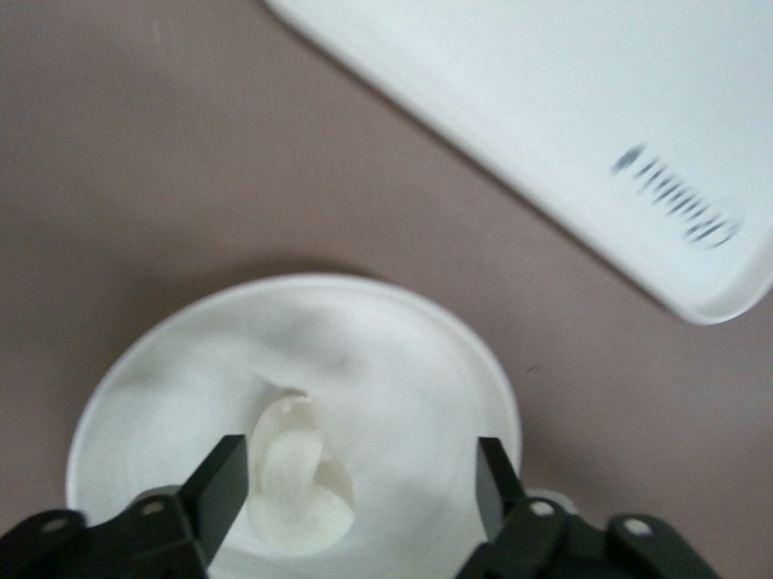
Test item: indicate whether the plate at (401, 380) is located left or right of the gripper.
right
How far must I push the gripper forward so the fingertips line up with the plate at (401, 380), in cm?
5 cm
Please tell me how far I should go up or down in the gripper's own frame to center on the plate at (401, 380). In cm, please.
up 2 cm
